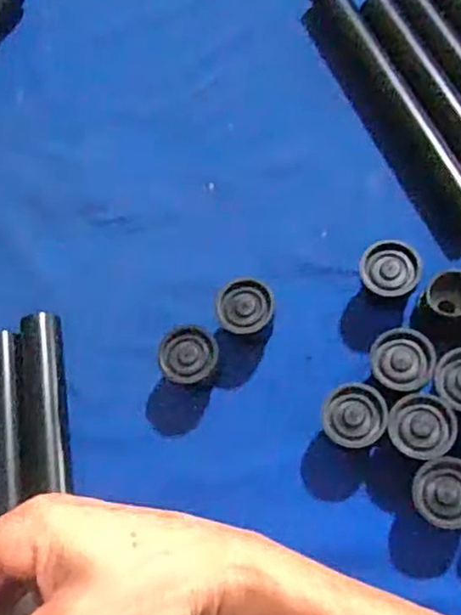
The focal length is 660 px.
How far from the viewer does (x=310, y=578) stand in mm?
294

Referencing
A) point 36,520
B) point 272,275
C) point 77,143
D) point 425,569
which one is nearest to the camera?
point 36,520

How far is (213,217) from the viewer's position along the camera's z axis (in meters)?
0.456

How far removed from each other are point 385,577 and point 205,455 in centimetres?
12.2

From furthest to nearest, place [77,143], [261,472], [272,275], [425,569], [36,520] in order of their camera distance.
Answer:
[77,143] → [272,275] → [261,472] → [425,569] → [36,520]

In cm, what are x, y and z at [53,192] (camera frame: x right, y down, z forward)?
(-12.5, -8.2, 47.8)

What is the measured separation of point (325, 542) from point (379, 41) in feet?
1.079

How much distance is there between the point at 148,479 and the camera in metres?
0.386

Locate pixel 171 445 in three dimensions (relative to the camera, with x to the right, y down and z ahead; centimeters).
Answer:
(-3.6, 8.3, 39.5)

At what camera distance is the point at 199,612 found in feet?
0.929

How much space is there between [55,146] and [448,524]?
1.215 feet

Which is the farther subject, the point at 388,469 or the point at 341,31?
the point at 341,31

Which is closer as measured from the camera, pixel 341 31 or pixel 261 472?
pixel 261 472

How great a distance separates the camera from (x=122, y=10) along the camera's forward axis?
0.531m

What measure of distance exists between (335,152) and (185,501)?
0.822 ft

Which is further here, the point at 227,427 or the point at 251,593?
the point at 227,427

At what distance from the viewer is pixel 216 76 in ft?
1.639

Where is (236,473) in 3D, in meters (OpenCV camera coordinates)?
(0.004, 0.098, 0.385)

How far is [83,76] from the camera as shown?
1.690ft

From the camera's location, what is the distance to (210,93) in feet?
1.624

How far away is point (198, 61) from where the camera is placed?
0.506 metres

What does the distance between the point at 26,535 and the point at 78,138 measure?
12.18 inches

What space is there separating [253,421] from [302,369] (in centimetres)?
4.4
